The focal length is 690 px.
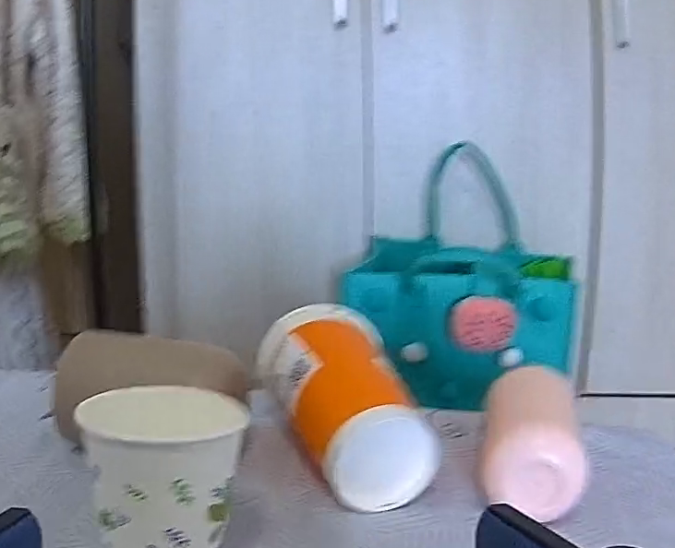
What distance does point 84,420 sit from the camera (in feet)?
0.89

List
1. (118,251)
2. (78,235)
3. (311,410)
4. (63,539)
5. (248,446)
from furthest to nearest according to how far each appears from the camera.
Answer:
(118,251)
(78,235)
(248,446)
(311,410)
(63,539)

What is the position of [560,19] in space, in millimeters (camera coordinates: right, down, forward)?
(341, -386, 949)

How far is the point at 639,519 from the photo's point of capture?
346 mm

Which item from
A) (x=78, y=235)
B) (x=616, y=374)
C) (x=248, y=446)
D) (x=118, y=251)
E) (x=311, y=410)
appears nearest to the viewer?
(x=311, y=410)

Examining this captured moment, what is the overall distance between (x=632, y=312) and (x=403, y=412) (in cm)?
80.3

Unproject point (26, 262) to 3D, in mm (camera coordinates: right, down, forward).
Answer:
(-435, -24, 899)

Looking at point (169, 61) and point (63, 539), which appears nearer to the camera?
point (63, 539)

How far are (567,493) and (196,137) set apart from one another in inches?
32.25

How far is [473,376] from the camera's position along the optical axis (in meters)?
0.84

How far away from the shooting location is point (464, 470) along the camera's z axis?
0.40m

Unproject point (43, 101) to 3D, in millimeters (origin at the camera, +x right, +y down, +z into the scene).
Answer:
(-430, -270, 942)

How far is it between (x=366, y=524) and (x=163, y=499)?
0.411 ft

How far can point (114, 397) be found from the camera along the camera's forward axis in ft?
0.97

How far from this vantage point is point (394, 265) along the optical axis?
91.2cm

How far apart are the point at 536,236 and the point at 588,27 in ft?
1.10

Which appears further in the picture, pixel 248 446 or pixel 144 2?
pixel 144 2

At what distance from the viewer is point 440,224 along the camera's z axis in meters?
1.00

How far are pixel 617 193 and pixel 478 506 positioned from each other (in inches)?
30.14

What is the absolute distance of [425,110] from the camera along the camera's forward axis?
984mm

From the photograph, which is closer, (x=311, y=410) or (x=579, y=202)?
(x=311, y=410)

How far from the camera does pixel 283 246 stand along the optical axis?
3.374 feet

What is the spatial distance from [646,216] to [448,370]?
0.43m
